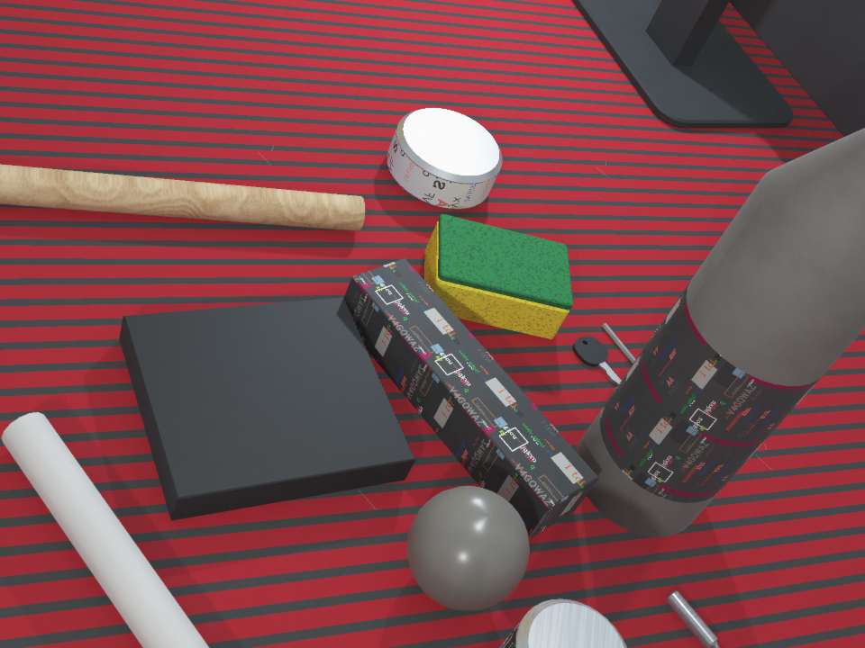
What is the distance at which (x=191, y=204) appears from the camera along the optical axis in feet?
2.431

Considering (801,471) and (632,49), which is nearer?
(801,471)

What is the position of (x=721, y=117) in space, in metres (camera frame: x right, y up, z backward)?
(0.271, 0.194, -1.053)

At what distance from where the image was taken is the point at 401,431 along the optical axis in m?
0.665

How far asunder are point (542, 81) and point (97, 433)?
1.835 ft

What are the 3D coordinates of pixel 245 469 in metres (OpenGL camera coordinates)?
(-0.102, -0.079, -0.613)

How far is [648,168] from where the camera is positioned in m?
0.975

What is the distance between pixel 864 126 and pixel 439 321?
444mm

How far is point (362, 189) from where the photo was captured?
0.836 m

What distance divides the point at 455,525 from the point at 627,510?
150 millimetres

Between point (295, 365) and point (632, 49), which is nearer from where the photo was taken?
point (295, 365)

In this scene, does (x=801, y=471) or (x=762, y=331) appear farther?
(x=801, y=471)

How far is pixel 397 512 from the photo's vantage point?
0.654 meters

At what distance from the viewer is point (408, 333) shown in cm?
69.8

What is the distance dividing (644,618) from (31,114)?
527 mm

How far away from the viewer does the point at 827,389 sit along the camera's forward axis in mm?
852

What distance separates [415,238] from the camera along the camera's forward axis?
32.23 inches
